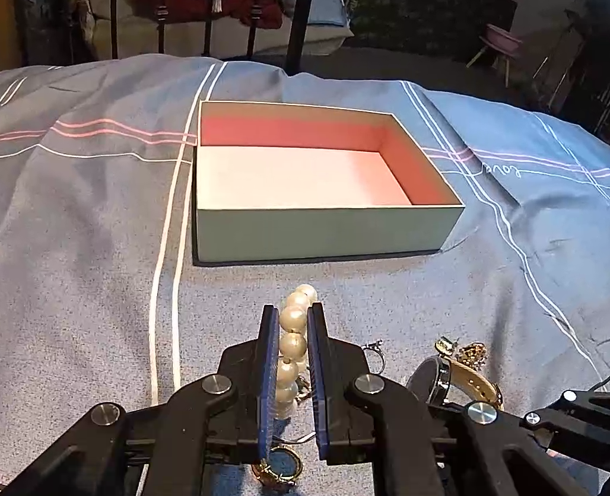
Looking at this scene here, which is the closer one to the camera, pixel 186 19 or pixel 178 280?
pixel 178 280

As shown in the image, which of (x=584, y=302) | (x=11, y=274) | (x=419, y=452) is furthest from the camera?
(x=584, y=302)

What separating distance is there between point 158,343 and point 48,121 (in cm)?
29.3

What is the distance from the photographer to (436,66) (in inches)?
92.70

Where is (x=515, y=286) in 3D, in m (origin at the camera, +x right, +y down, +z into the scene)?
(0.168, 0.034, 0.256)

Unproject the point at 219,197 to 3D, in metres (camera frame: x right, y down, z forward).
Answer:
(-0.069, -0.041, 0.288)

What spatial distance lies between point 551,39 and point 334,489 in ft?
11.08

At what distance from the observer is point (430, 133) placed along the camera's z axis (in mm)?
441

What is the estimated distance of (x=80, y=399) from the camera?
0.492ft

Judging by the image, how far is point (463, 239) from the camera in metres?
0.30

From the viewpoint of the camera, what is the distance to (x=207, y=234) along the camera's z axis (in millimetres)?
223

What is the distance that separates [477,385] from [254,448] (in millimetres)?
172

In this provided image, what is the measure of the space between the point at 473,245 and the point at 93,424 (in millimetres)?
303

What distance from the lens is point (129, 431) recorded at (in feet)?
0.22

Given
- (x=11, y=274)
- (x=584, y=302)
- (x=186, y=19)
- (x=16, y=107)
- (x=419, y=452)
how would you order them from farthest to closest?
(x=186, y=19), (x=16, y=107), (x=584, y=302), (x=11, y=274), (x=419, y=452)

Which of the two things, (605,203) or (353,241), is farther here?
(605,203)

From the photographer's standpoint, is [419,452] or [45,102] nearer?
[419,452]

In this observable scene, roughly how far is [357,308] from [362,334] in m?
0.02

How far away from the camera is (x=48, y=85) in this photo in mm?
344

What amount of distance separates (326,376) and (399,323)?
157 mm

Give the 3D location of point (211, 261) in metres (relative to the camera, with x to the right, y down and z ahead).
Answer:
(-0.063, 0.010, 0.241)

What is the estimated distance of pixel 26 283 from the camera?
185 millimetres

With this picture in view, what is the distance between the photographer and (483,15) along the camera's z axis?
232.0cm
